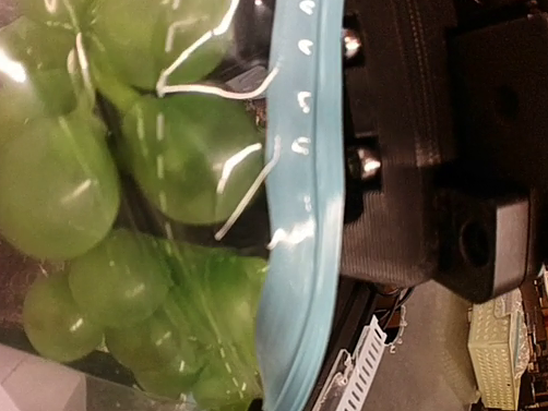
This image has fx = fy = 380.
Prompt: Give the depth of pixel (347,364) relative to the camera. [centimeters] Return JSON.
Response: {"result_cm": 35.0}

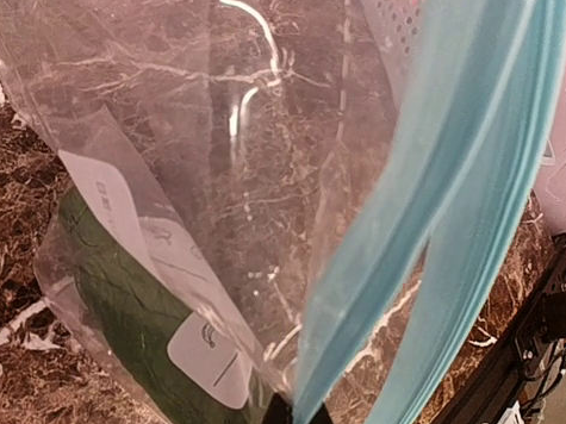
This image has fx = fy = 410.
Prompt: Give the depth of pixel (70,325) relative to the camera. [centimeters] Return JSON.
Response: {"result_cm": 19.5}

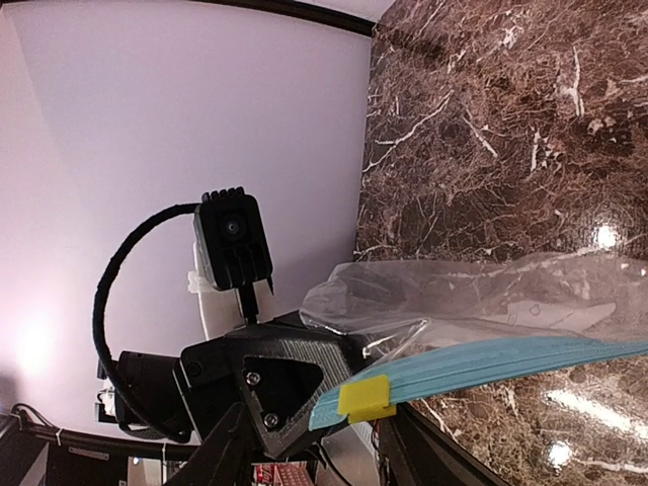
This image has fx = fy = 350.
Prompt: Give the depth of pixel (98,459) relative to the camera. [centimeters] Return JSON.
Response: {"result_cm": 68.1}

